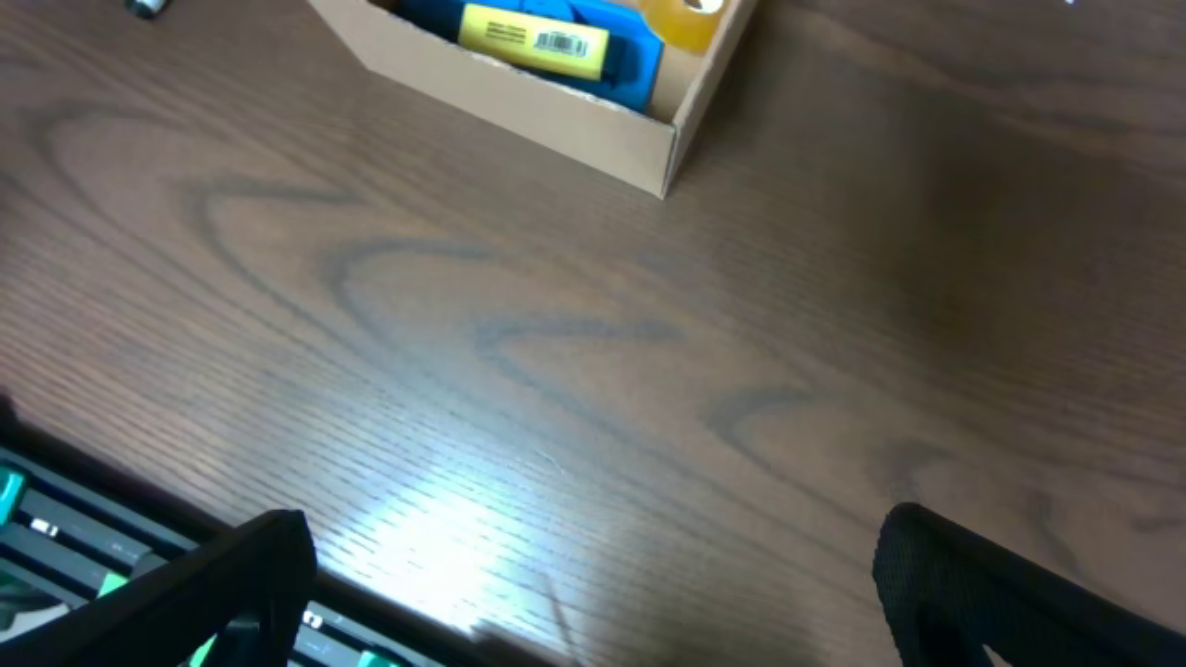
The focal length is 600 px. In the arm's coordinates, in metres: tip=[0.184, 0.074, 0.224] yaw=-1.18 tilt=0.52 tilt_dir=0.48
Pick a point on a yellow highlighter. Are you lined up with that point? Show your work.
Yellow highlighter: pixel (538, 43)
Going straight down, the gripper lands at: (611, 433)
Offset right in the picture ≈ -0.037 m
Offset up in the picture ≈ 0.198 m
Picture right, in the arm's axes = (cos(yaw), sin(yaw)) = (cos(-1.18), sin(-1.18)) = (0.381, -0.925)
Picture up, in the arm's axes = (-sin(yaw), cos(yaw)) = (0.925, 0.381)
Move = offset right * picture right + offset up * picture up = -0.037 * (0.381, -0.925) + 0.198 * (0.925, 0.381) = (0.169, 0.110) m
Goal = tip + move = (0.184, 0.074) + (0.169, 0.110) = (0.353, 0.184) m
Distance to move = sqrt(0.169^2 + 0.110^2) = 0.202 m
Lined up (within 0.02 m)? 0.202 >= 0.02, so no
